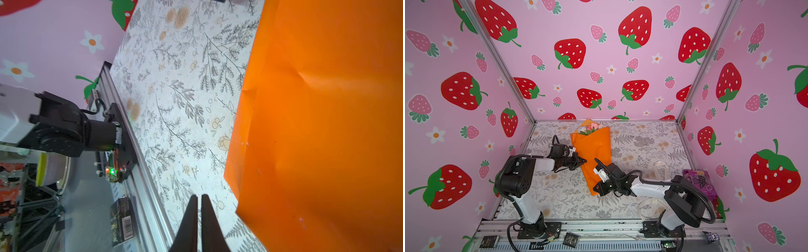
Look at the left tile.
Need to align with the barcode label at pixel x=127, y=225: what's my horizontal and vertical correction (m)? left 0.121, down 0.168
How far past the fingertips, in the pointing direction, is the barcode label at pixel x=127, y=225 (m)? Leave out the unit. 0.082
